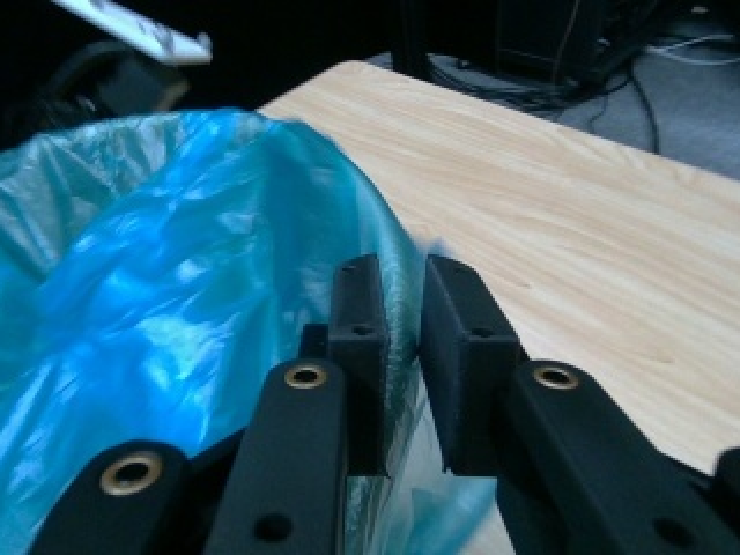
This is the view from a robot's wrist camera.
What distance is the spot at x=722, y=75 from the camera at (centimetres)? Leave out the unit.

157.3

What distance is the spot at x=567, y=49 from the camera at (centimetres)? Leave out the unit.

146.4

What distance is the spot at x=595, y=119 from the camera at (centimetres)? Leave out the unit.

153.3

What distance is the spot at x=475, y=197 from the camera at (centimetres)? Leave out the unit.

43.8

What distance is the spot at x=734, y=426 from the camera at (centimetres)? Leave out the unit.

27.8

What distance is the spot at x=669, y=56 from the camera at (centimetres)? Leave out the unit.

169.5

